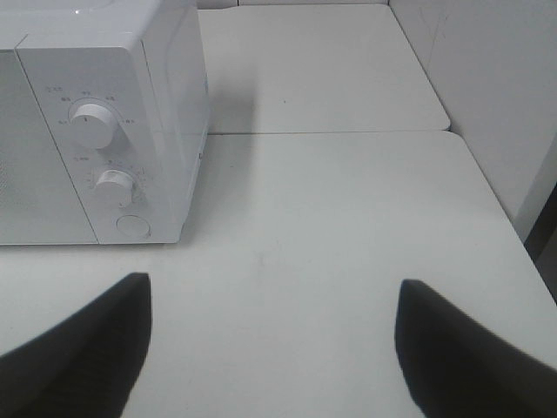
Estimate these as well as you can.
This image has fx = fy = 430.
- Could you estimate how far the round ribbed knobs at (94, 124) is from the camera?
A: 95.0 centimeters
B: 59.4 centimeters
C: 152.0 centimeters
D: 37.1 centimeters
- D: 37.1 centimeters
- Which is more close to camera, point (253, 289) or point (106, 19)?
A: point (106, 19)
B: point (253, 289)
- A: point (106, 19)
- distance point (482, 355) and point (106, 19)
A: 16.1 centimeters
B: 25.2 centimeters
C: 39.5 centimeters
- C: 39.5 centimeters
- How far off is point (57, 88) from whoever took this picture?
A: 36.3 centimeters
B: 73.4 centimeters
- A: 36.3 centimeters
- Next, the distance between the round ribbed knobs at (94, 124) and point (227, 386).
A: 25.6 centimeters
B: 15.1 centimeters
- A: 25.6 centimeters
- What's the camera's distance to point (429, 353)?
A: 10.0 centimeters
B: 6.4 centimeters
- A: 10.0 centimeters
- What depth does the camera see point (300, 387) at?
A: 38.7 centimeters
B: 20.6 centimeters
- A: 38.7 centimeters
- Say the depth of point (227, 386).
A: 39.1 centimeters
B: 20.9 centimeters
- A: 39.1 centimeters
